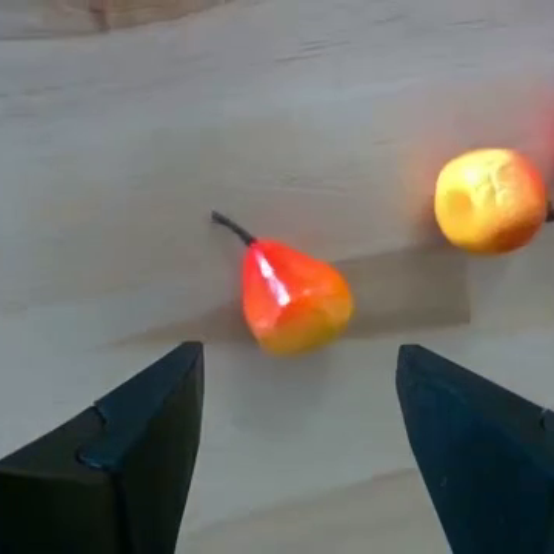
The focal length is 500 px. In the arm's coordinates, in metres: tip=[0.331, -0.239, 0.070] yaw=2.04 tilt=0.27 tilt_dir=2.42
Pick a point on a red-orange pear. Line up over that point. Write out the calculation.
Red-orange pear: at (293, 297)
Going straight down, the gripper lands at: (262, 324)
Error right in the picture ≈ 0.009 m
Error up in the picture ≈ 0.008 m
Picture right, in the arm's axes = (cos(yaw), sin(yaw)) = (cos(2.04), sin(2.04)) = (-0.452, 0.892)
Picture up, in the arm's axes = (-sin(yaw), cos(yaw)) = (-0.892, -0.452)
Move = error right × picture right + error up × picture up = 0.009 × (-0.452, 0.892) + 0.008 × (-0.892, -0.452) = (-0.011, 0.004) m
New position = tip + move = (0.331, -0.239) + (-0.011, 0.004) = (0.320, -0.235) m
Length of the move = √((-0.011)² + 0.004²) = 0.012 m
Lined up before moving (within 0.02 m)? 0.012 < 0.02, so yes
